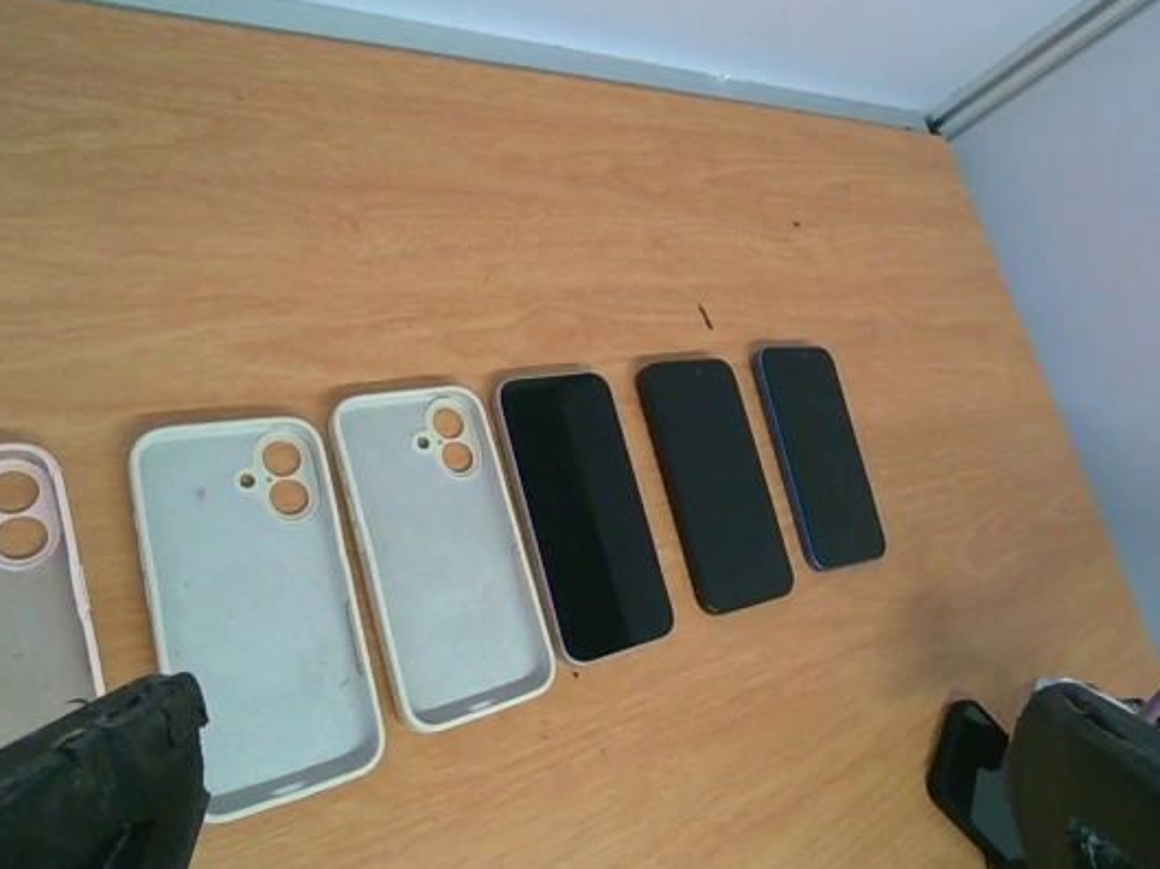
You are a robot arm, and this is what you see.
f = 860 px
Physically, the dark phone near 799,388 is about 14.5 centimetres in length.
The photo places the dark phone near 799,388 at a depth of 55.8 centimetres.
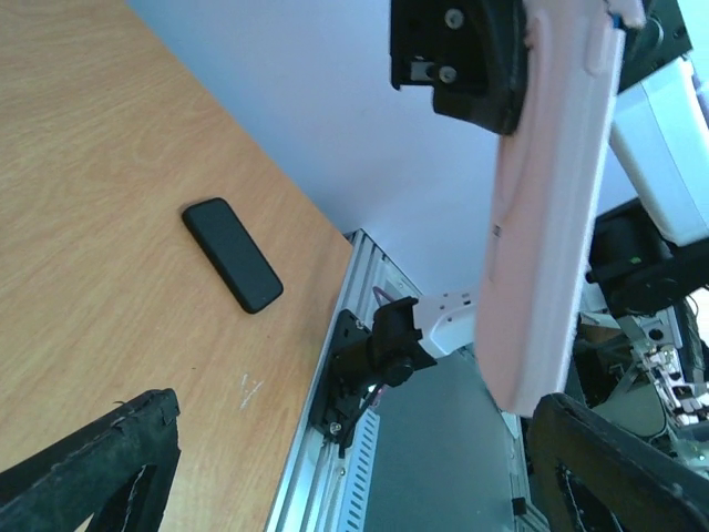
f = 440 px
Physically, the black phone is about 14.9 centimetres in length.
The photo places the black phone at a depth of 53.0 centimetres.
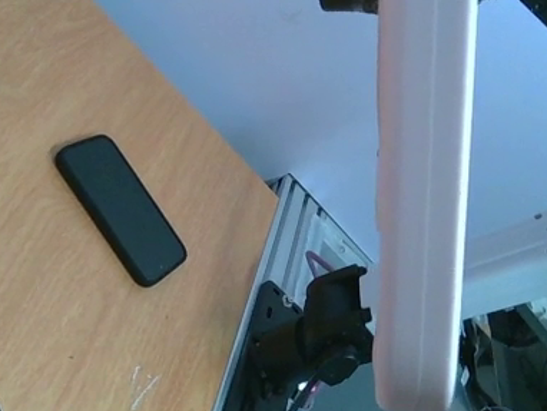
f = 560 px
The photo places the black phone near 95,168 at a depth of 52.2 centimetres.
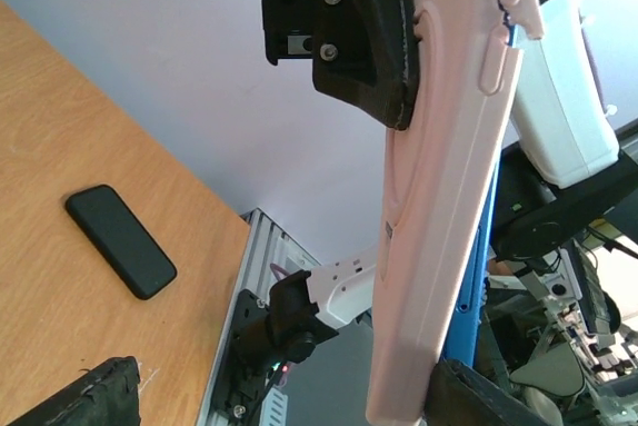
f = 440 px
The photo places the black phone at a depth of 51.8 centimetres.
